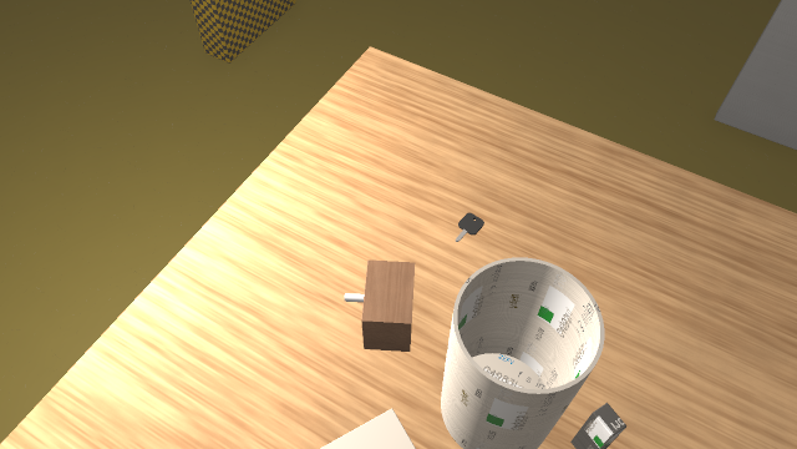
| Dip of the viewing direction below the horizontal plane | 55° |
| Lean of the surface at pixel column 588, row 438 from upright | 0° |
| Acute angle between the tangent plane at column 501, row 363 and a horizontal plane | 0° |
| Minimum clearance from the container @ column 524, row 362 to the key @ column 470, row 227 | 14.3 centimeters |
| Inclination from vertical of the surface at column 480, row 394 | 0° |
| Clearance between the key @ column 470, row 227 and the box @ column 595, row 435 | 24.9 centimeters |
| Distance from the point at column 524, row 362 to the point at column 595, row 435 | 11.0 centimeters |
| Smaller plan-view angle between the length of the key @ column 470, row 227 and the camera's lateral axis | 52° |
